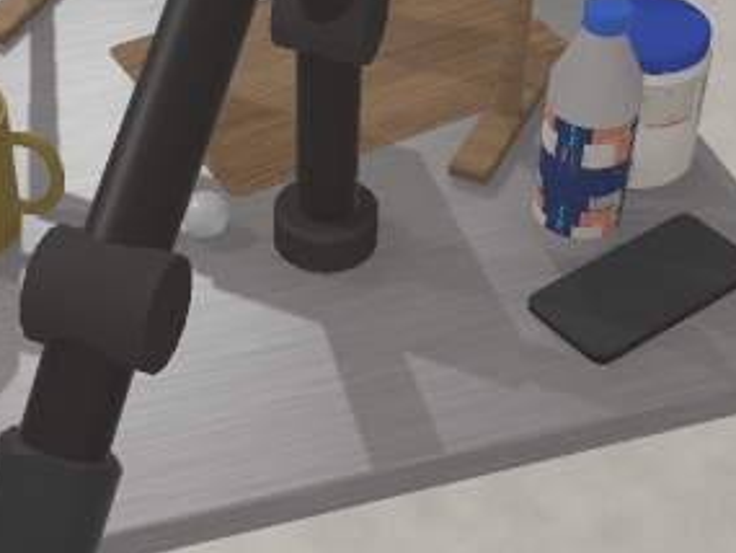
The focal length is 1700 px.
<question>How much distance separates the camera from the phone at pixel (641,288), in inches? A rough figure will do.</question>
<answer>around 45 inches</answer>
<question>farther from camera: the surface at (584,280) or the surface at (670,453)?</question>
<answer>the surface at (670,453)</answer>
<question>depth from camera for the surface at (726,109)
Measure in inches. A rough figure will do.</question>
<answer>around 109 inches</answer>
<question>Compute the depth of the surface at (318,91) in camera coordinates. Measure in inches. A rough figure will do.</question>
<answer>around 42 inches</answer>
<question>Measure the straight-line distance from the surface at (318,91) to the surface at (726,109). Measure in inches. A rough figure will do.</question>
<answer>around 71 inches</answer>
